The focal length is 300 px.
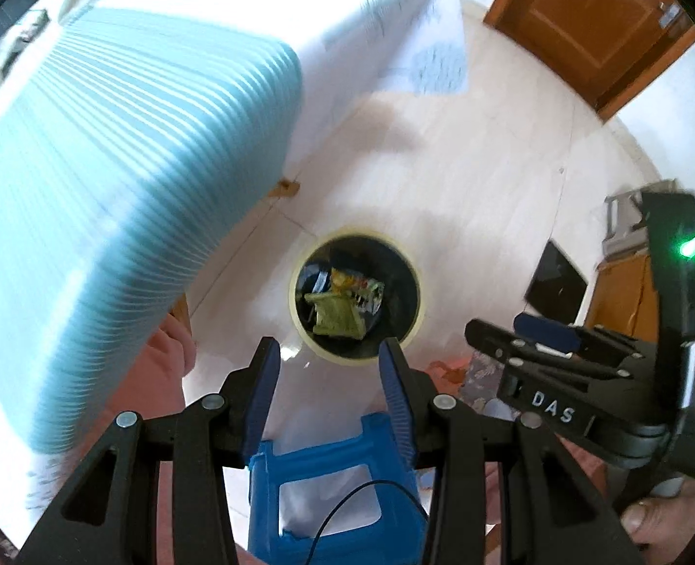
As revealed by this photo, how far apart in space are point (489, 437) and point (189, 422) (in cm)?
8.4

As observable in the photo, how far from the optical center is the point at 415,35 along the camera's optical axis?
0.218 m

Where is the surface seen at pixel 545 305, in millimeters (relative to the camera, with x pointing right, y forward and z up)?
(690, 878, -90)

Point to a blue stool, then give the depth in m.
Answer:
(334,456), 0.608 m

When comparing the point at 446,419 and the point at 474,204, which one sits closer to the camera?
the point at 446,419

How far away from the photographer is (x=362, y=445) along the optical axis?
621 mm

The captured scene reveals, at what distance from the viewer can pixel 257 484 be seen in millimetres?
542

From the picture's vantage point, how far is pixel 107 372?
0.346 feet

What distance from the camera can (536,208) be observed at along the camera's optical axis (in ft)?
3.118

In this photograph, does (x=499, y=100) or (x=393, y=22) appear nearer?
(x=393, y=22)

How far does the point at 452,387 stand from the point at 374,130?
835 mm

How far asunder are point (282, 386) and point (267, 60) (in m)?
0.797

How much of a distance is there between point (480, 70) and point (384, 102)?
0.569m

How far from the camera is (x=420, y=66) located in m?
0.259

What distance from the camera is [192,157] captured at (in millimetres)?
94

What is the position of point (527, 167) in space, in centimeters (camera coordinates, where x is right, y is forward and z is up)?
(72.4, 97.3, 44.2)

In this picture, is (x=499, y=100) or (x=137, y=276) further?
(x=499, y=100)

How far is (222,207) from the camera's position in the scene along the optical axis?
13.2cm
